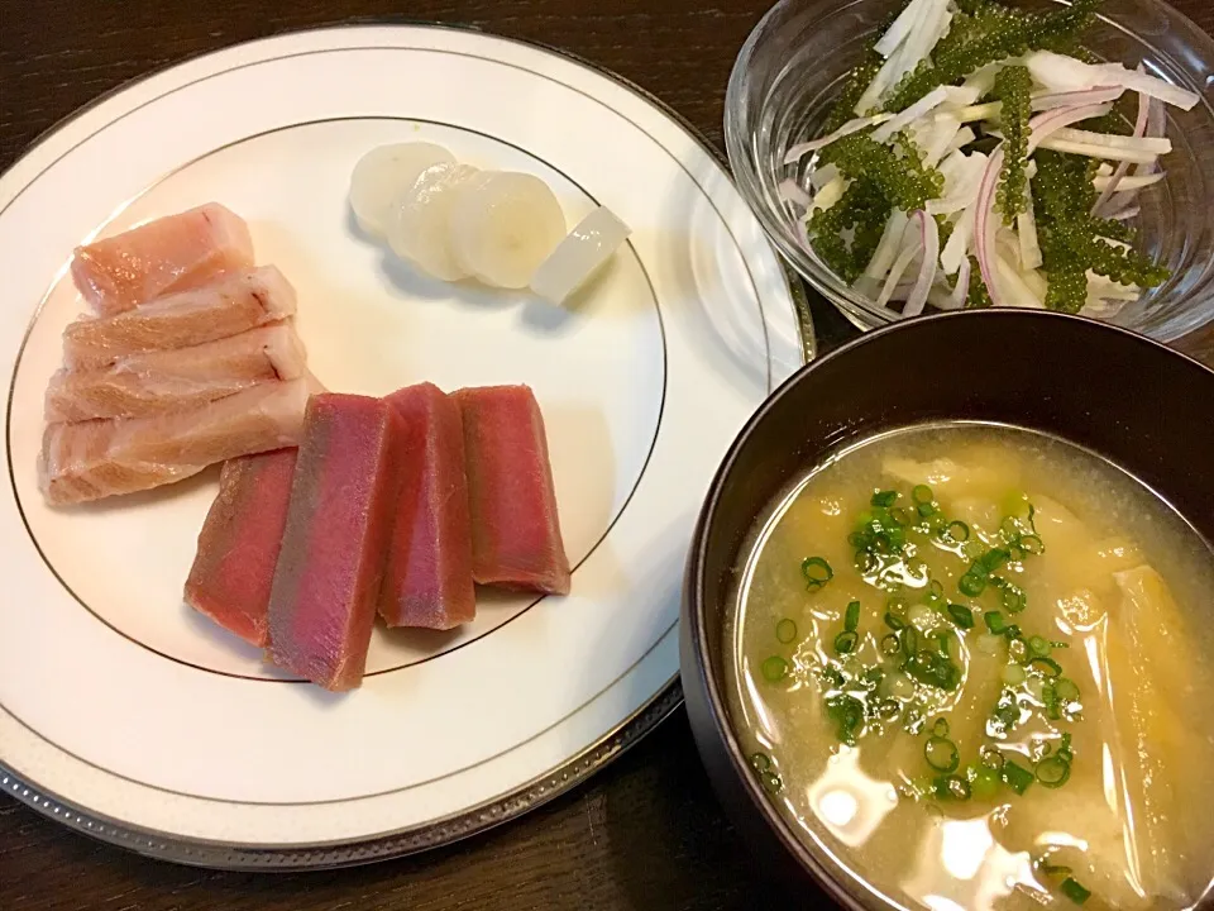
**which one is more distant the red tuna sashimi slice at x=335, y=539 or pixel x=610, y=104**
Pixel x=610, y=104

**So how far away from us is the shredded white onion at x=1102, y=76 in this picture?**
Approximately 38.3 cm

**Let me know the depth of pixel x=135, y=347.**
Approximately 39.2 cm

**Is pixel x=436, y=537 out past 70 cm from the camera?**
No

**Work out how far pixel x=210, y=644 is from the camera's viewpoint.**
Approximately 36.3 cm

